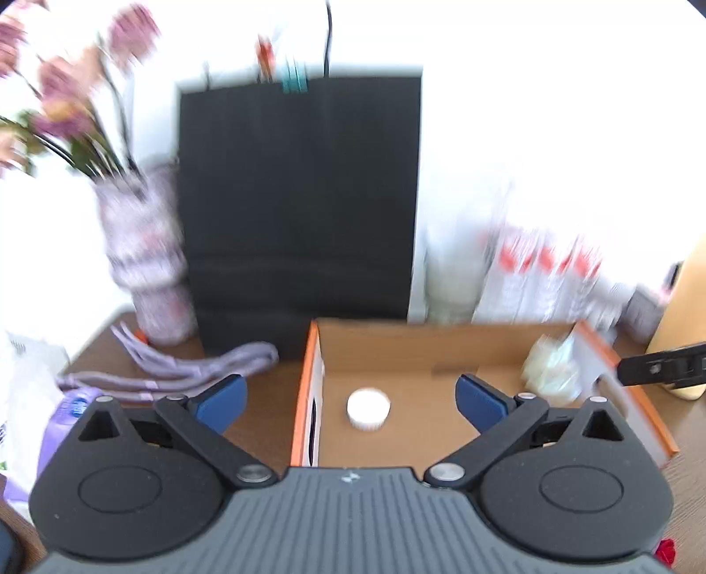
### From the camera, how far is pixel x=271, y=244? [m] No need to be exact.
Its depth is about 0.34 m.

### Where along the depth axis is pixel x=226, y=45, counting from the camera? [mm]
It's roughly 318 mm from the lens.

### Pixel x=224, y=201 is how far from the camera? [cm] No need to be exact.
Maybe 32 cm.

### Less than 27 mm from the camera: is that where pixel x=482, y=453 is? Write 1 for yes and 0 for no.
0

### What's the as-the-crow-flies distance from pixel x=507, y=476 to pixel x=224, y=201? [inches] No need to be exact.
It's about 13 in.

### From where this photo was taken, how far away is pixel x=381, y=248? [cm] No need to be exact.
It's roughly 33 cm from the lens.

